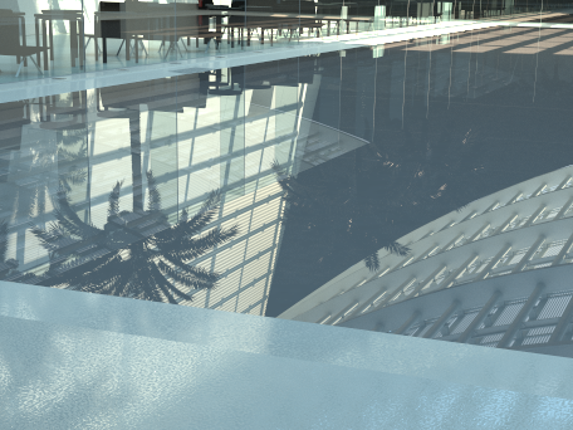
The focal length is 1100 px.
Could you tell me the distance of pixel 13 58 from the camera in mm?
14335

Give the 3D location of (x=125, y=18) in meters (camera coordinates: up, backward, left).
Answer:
(2.92, -16.88, 2.41)

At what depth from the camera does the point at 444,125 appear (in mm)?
11473

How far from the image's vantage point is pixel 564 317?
4.88 m

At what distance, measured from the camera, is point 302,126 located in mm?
11129

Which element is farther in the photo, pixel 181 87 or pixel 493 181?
pixel 181 87

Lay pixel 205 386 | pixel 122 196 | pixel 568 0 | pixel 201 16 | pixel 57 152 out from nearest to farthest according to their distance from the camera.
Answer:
pixel 205 386
pixel 122 196
pixel 57 152
pixel 201 16
pixel 568 0

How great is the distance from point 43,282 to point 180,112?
6.89 m

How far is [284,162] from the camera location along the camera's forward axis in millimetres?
8897

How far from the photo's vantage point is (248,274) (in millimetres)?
5488

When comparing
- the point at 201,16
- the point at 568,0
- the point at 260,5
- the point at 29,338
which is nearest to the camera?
the point at 29,338

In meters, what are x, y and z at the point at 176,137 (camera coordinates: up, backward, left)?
(0.69, -10.15, 1.00)

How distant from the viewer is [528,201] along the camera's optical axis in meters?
7.51

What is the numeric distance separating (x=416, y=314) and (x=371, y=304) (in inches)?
9.4

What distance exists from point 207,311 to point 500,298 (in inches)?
55.0

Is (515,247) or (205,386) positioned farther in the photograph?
(515,247)

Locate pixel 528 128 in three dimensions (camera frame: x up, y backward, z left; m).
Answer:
(0.87, -11.33, -2.48)

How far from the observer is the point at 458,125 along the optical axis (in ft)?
37.7

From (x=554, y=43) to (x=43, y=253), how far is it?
23712 mm

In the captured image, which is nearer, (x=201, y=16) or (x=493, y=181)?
(x=493, y=181)

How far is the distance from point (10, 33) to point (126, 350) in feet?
35.5

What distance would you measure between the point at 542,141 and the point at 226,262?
553cm

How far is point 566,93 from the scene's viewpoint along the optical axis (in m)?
15.1
